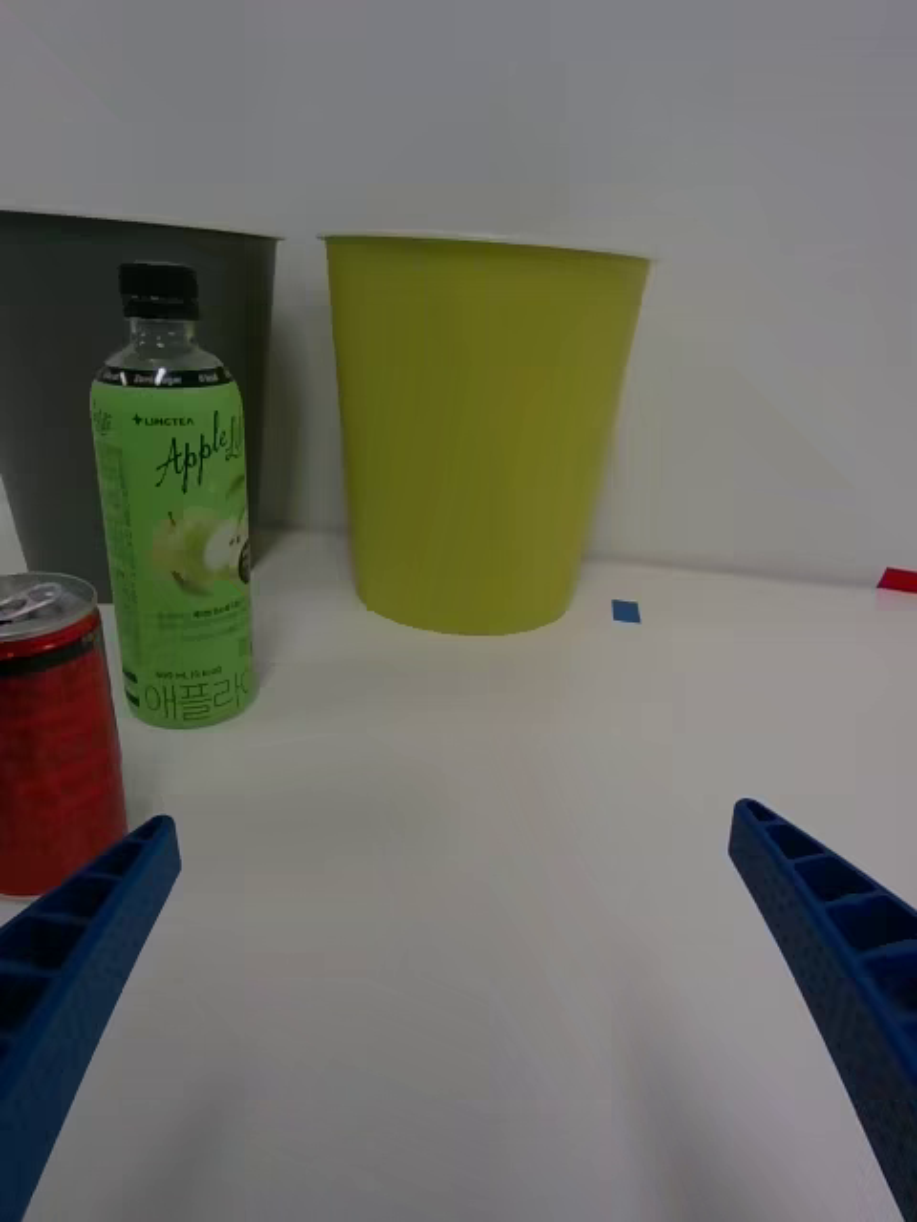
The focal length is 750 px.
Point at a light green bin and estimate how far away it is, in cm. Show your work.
Location: (476, 422)
Edge pixels: (449, 630), (488, 240)
Apparent size = sqrt((488 - 449)**2 + (630 - 240)**2) = 392 px
Actual size ~ 22.7 cm
Depth = focal length * actual size / apparent size = 750 * 22.7 / 392 = 43.4 cm
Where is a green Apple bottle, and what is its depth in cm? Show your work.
Location: (170, 440)
Edge pixels: (160, 264), (182, 726)
Apparent size = sqrt((182 - 160)**2 + (726 - 264)**2) = 463 px
Actual size ~ 20.5 cm
Depth = focal length * actual size / apparent size = 750 * 20.5 / 463 = 33.2 cm
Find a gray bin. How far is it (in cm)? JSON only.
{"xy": [58, 294], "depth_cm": 39.5}
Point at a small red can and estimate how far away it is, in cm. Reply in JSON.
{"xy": [62, 791], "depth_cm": 24.6}
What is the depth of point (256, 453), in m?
0.521
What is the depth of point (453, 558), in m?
0.462
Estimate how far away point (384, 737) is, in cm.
37.3
